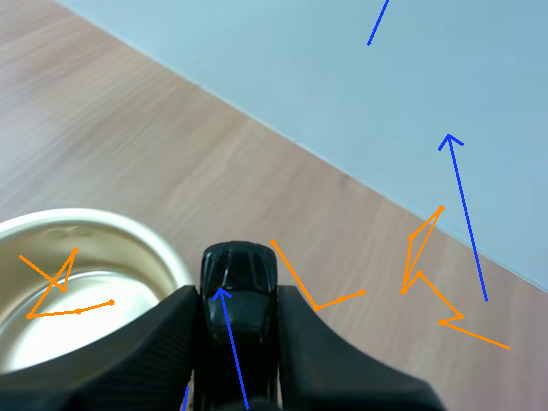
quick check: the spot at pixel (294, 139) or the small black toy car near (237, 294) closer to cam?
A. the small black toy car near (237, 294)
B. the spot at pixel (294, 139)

A

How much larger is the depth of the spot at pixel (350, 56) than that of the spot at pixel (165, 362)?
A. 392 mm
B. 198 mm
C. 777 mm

B

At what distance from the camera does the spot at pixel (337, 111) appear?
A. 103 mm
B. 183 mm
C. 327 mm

C

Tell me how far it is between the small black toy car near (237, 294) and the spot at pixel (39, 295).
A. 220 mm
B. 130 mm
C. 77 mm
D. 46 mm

A

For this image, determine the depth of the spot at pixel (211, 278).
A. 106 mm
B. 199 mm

A

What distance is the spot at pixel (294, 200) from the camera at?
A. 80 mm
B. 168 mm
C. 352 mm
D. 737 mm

C

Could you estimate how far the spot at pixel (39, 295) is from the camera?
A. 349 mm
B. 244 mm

B

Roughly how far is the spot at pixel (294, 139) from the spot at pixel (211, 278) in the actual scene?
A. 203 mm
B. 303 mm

B

